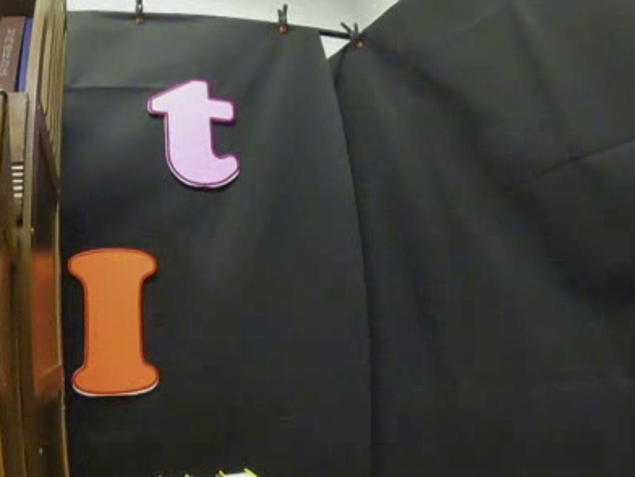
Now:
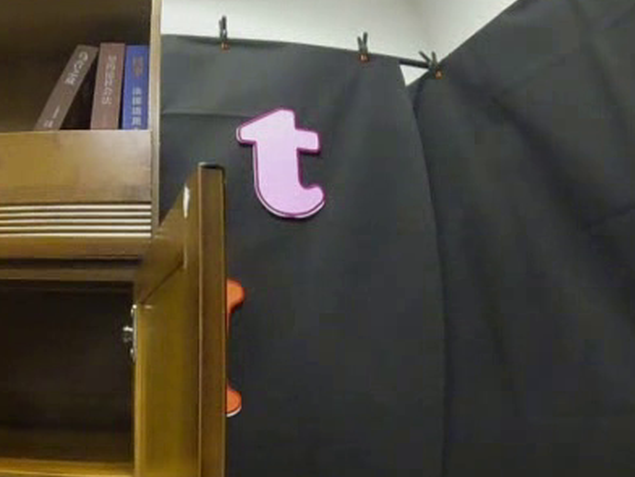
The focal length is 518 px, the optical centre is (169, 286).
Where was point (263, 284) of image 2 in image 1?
[176, 256]
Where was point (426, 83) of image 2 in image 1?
[348, 53]
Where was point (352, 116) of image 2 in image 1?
[268, 85]
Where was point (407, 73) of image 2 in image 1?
[328, 44]
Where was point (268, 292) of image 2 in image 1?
[181, 264]
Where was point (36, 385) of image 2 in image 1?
out of view
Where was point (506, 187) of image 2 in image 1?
[426, 153]
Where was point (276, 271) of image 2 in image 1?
[189, 242]
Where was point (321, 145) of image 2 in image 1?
[235, 114]
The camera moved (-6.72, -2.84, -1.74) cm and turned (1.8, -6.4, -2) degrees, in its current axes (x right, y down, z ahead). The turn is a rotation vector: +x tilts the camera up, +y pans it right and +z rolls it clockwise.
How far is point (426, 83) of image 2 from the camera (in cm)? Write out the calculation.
In image 1: (348, 53)
Lens distortion: too large to triangulate
Depth by eye ≈ 125.3 cm
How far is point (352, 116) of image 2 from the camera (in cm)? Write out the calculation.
In image 1: (268, 85)
Lens distortion: too large to triangulate
Depth by eye ≈ 122.5 cm
